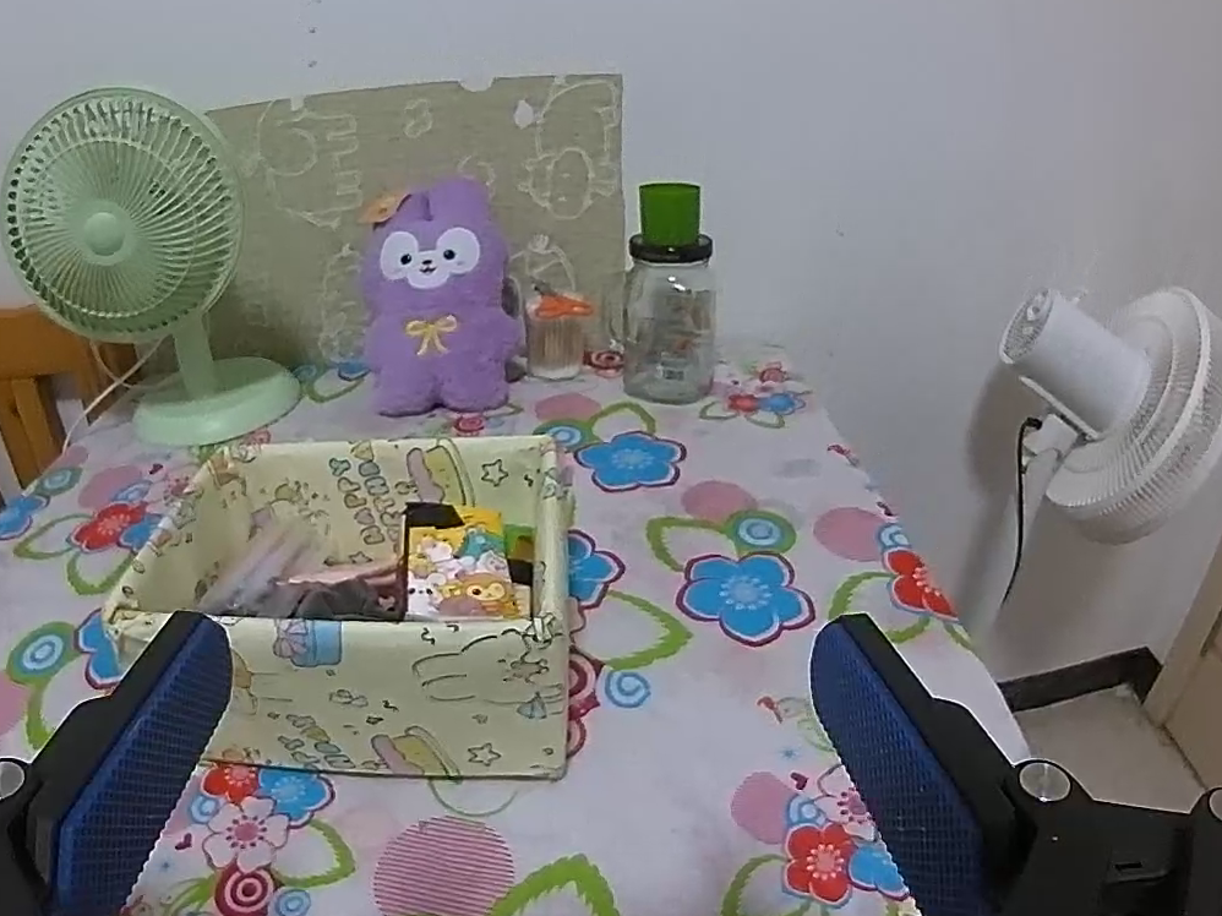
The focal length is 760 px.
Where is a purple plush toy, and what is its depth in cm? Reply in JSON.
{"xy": [440, 338], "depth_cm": 64.3}
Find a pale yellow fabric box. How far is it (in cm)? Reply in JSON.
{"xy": [467, 697], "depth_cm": 28.1}
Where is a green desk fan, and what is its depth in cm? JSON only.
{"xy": [120, 189], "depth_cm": 50.1}
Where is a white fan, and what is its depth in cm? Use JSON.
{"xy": [1140, 393], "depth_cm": 56.5}
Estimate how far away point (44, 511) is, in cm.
54.0
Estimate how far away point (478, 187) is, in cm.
71.3
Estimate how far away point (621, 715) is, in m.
0.343
